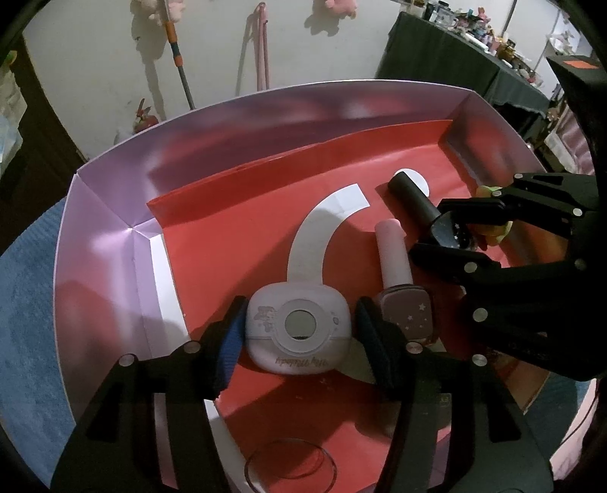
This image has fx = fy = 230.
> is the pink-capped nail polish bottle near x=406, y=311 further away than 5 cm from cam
Yes
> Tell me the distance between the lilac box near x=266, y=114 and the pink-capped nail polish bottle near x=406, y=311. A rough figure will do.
13 cm
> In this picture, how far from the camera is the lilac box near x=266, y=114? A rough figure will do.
11 cm
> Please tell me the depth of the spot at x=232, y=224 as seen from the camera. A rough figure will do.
14 cm
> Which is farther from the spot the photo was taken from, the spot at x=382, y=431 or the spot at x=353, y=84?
The spot at x=353, y=84
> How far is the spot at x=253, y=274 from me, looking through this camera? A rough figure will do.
13 cm
